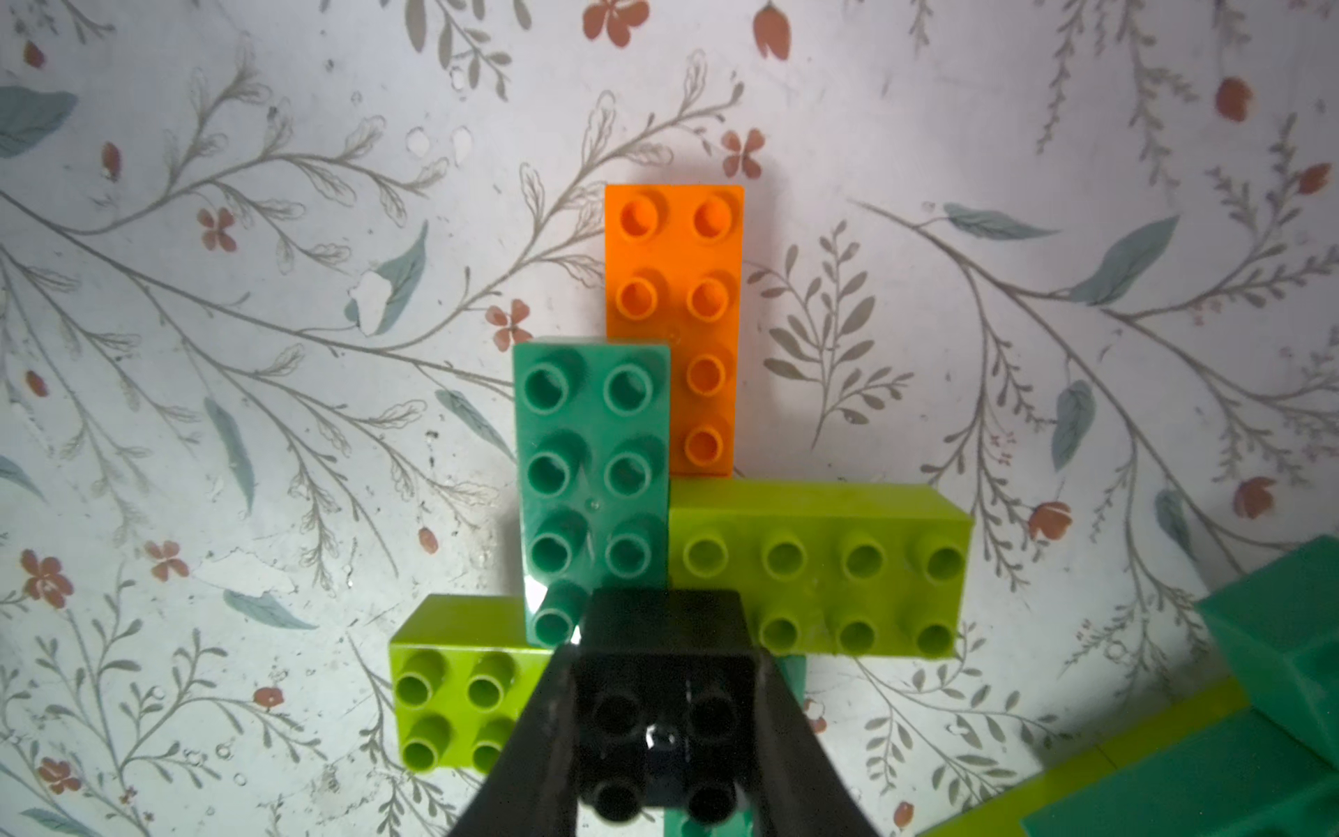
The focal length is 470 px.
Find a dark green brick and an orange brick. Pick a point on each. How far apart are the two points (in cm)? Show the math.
Dark green brick: at (590, 464), depth ≈ 9.5 cm
Orange brick: at (674, 290), depth ≈ 10.5 cm
Gap across the image ≈ 3.9 cm
Depth gap = 10.5 − 9.5 = 1.0 cm
Total distance = √(gap across the image² + depth gap²) = √(3.9² + 1.0²) = 4.0 cm
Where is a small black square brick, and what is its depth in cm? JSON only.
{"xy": [663, 754], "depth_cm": 8.0}
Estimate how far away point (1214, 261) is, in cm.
12.0
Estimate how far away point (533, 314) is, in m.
0.133
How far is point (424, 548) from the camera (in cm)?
14.9
